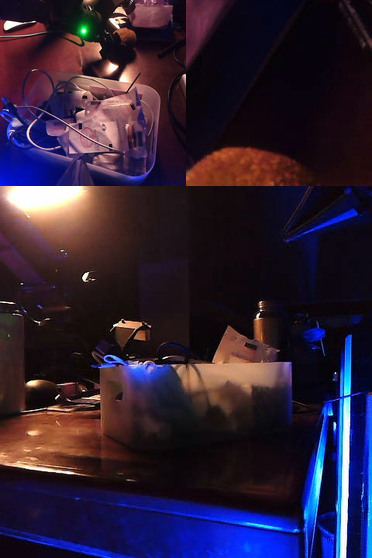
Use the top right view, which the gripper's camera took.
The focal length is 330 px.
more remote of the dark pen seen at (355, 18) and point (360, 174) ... the dark pen seen at (355, 18)
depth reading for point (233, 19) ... 0.178 m
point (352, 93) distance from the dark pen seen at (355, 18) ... 0.040 m
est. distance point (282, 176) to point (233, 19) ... 0.114 m
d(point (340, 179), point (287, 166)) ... 0.054 m
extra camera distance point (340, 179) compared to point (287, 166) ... 0.046 m
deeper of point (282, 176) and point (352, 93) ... point (352, 93)
